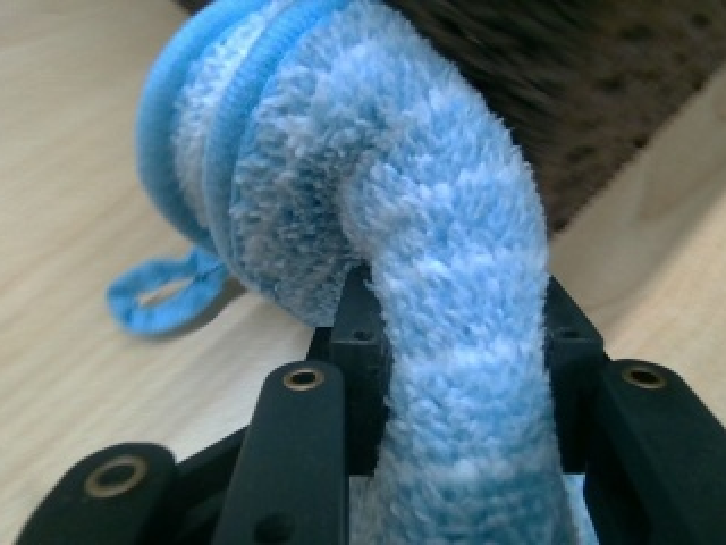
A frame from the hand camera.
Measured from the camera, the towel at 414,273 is 75 mm away.
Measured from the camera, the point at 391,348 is 77 mm away.
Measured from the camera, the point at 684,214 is 160 mm away.
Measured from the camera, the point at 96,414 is 145 mm away.
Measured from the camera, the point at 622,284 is 151 mm away.
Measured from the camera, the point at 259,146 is 82 mm away.
